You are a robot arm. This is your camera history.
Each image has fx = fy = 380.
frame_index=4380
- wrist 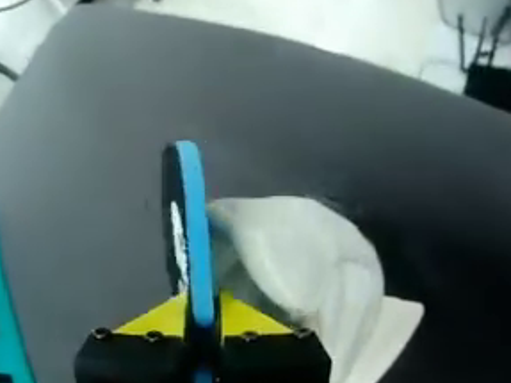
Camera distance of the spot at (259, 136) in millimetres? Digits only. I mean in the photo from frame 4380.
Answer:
272
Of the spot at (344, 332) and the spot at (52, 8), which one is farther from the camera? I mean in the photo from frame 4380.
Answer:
spot at (52, 8)
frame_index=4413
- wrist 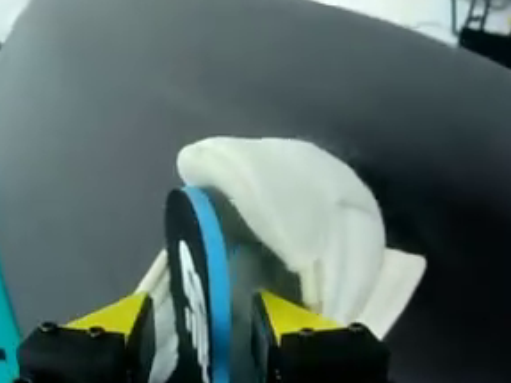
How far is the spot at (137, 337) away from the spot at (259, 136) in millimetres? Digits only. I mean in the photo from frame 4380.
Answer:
201
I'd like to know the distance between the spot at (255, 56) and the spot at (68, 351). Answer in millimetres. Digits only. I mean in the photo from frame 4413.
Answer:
233
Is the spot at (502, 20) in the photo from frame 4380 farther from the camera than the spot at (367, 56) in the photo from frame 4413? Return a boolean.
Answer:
True
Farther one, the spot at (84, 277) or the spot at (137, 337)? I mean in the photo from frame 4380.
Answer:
spot at (84, 277)
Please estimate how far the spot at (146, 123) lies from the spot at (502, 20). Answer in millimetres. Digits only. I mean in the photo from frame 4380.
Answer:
887
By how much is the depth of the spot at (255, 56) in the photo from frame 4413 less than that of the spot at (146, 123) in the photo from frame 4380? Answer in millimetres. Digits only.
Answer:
86
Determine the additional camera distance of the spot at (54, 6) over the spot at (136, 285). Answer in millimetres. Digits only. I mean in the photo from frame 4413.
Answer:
248
